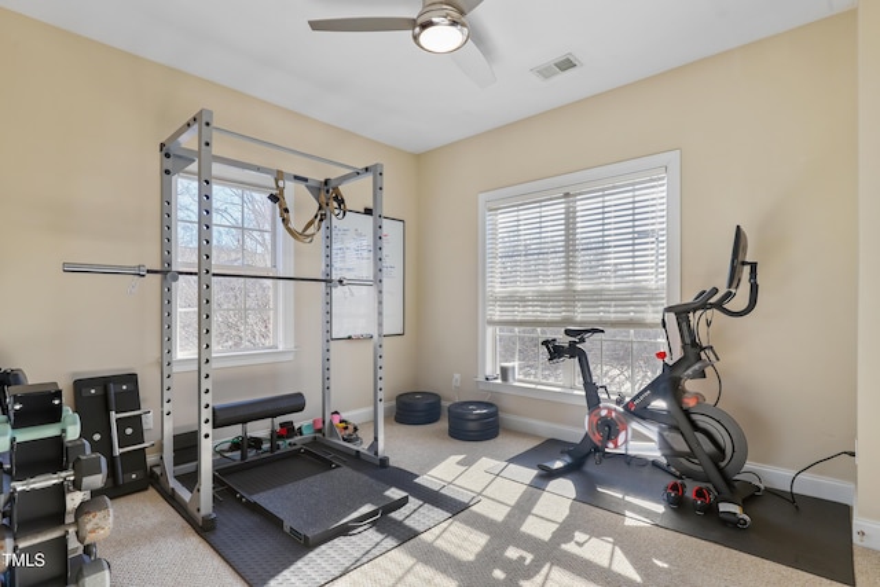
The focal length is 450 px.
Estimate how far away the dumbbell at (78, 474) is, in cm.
135.2
